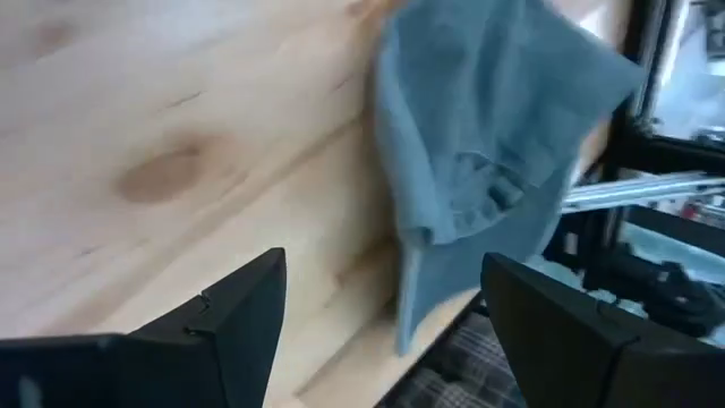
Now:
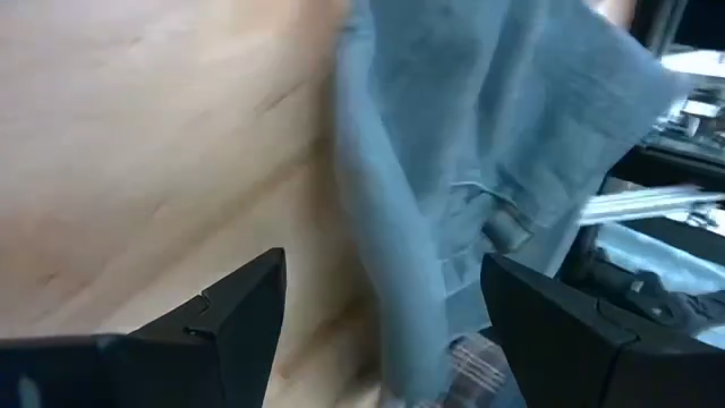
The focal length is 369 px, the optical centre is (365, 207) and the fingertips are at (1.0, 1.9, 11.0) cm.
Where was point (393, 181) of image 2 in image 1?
[414, 145]
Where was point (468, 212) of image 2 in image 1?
[476, 178]
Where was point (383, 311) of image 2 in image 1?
[403, 254]
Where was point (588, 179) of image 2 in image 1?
[567, 148]
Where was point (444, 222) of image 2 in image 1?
[454, 182]
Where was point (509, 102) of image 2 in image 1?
[499, 93]
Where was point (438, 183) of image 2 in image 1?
[446, 148]
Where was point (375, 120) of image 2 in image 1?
[401, 101]
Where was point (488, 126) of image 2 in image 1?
[485, 110]
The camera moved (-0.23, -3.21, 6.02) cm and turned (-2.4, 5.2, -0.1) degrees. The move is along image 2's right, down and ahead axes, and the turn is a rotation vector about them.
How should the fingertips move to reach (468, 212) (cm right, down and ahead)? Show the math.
Same point in image 1: (476, 178)
Lens distortion: small
Corrected for the turn = (476, 178) rotated by (2.4, -5.2, 0.1) degrees = (441, 163)
Parallax in y = 163 - 212 = -49 px
Pixels from centre = 163 - 207 = -44 px
Depth = (focal length * move down - pixels from centre * move ahead) / parallax = (369 * (-3.21) - (-44) * 6.02) / (-49) = (-1184.49 - (-264.88)) / (-49) = -919.61 / (-49) = 18.8 cm
Right of the camera = (x - centre x) * depth / focal length = (468 - 365) * 18.8 / 369 = 5.2 cm
Down from the camera = (y - centre y) * depth / focal length = (212 - 207) * 18.8 / 369 = 0.3 cm
From the fingertips = (right, down, depth) - fingertips = (5.2, 0.3, 18.8) - (1.0, 1.9, 11.0) = (4.2, -1.6, 7.8) cm
Between the fingers? no
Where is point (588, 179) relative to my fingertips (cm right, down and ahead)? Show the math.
Same point in image 1: (567, 148)
Lens distortion: small
Corrected for the turn = (567, 148) rotated by (2.4, -5.2, 0.1) degrees = (527, 135)
Parallax in x = 527 - 588 = -61 px
Pixels from centre = 527 - 365 = 162 px
Depth = (focal length * move right - pixels from centre * move ahead) / parallax = (369 * (-0.23) - 162 * 6.02) / (-61) = (-84.87 - 975.24) / (-61) = -1060.11 / (-61) = 17.4 cm
Right of the camera ~ 10.7 cm
Down from the camera ~ -1.3 cm
From the fingertips = (right, down, depth) - fingertips = (10.7, -1.3, 17.4) - (1.0, 1.9, 11.0) = (9.7, -3.2, 6.4) cm
Between the fingers? no
